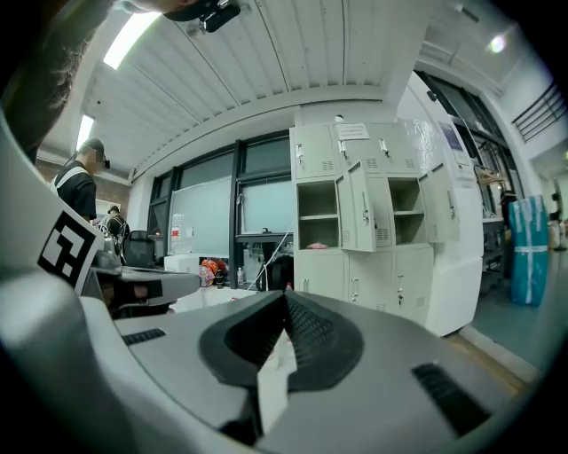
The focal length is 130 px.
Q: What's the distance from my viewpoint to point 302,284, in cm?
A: about 75.2 centimetres
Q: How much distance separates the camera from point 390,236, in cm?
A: about 65.5 centimetres
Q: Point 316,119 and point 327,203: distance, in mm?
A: about 1074 millimetres
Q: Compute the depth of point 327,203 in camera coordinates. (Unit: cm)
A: about 114.8 centimetres
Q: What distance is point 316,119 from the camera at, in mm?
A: about 1322 millimetres
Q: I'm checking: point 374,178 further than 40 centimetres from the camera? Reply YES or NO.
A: YES
